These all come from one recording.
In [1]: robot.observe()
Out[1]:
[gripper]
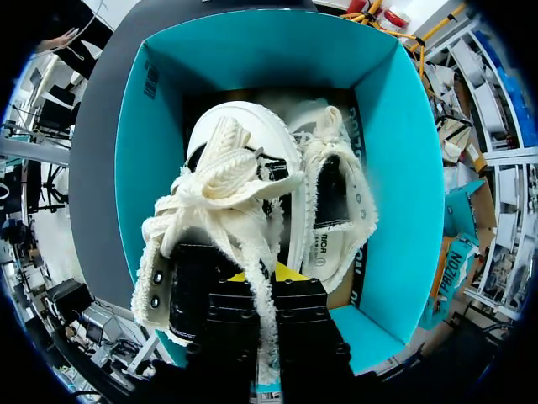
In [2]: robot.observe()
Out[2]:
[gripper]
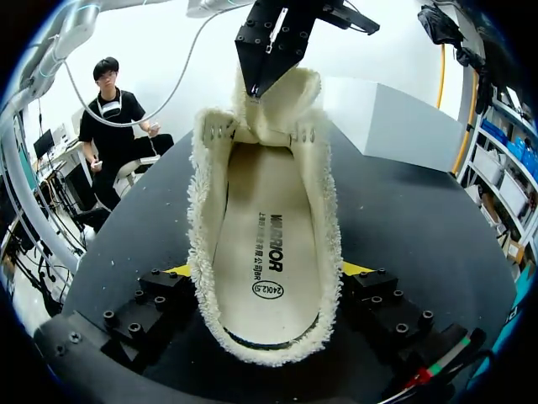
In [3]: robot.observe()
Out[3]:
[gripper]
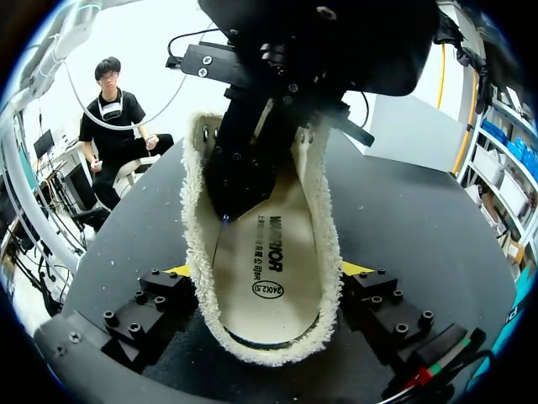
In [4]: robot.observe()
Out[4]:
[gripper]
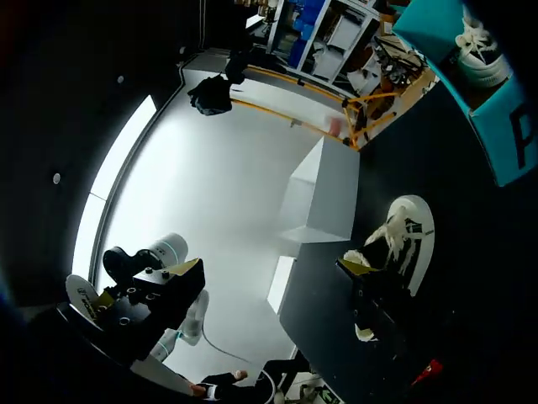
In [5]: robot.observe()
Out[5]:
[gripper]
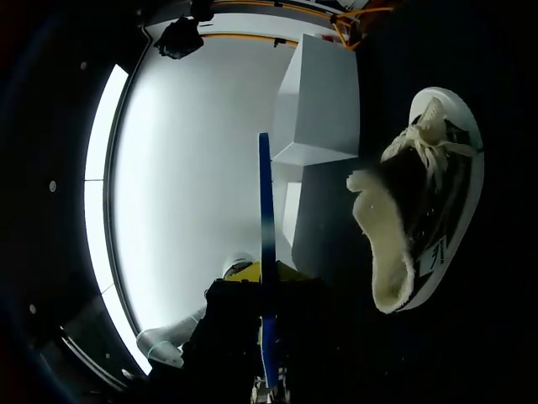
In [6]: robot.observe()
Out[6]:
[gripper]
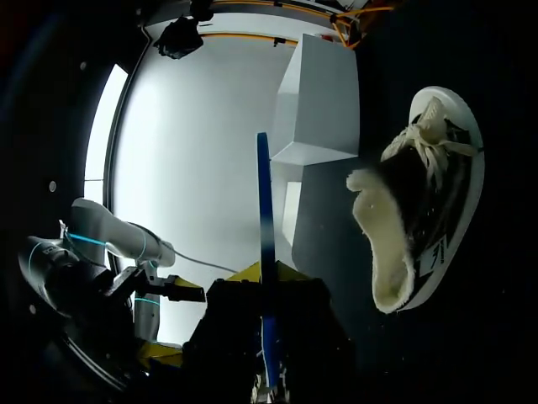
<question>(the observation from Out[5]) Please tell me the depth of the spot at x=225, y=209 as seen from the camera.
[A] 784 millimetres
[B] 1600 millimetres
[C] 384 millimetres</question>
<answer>B</answer>
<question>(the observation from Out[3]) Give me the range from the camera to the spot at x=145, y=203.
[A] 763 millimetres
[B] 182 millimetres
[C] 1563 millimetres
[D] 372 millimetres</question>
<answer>B</answer>
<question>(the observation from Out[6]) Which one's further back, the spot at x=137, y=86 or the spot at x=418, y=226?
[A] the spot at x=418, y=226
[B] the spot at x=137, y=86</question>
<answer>B</answer>
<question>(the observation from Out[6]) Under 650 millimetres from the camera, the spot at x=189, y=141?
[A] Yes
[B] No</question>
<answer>B</answer>
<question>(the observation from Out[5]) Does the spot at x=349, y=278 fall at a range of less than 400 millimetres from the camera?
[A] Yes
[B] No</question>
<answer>A</answer>
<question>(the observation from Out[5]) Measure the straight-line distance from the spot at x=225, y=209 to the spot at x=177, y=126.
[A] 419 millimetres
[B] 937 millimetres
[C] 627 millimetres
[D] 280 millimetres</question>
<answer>B</answer>
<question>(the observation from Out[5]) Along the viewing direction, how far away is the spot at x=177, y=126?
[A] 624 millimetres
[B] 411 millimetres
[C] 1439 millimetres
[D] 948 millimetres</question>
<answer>C</answer>
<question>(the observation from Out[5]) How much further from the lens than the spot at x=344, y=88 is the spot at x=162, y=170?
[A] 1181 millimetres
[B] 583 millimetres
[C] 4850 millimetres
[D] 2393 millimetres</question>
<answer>A</answer>
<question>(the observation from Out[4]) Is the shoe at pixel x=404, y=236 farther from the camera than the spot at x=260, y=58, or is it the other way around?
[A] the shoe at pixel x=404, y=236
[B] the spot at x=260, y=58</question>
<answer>B</answer>
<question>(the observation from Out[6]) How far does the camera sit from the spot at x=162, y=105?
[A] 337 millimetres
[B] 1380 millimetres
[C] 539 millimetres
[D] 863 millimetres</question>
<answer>B</answer>
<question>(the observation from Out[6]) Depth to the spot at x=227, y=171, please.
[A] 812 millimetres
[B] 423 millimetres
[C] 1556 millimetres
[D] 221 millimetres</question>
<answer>C</answer>
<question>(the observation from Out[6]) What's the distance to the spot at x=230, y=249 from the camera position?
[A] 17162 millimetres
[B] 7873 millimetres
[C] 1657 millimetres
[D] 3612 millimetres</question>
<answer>C</answer>
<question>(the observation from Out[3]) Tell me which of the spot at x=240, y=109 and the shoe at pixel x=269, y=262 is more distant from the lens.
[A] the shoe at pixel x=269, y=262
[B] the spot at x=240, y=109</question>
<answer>A</answer>
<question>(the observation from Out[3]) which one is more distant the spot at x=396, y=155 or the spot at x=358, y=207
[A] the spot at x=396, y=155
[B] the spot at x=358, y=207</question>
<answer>A</answer>
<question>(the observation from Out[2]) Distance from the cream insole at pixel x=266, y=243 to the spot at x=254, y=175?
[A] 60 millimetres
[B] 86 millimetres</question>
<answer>A</answer>
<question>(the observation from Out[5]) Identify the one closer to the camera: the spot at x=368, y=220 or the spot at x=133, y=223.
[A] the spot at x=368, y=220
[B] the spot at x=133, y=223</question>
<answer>A</answer>
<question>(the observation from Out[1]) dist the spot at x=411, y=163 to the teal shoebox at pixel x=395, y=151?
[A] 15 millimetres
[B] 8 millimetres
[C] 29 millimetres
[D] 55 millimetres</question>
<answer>C</answer>
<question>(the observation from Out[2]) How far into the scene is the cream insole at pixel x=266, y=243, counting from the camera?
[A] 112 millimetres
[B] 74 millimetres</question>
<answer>A</answer>
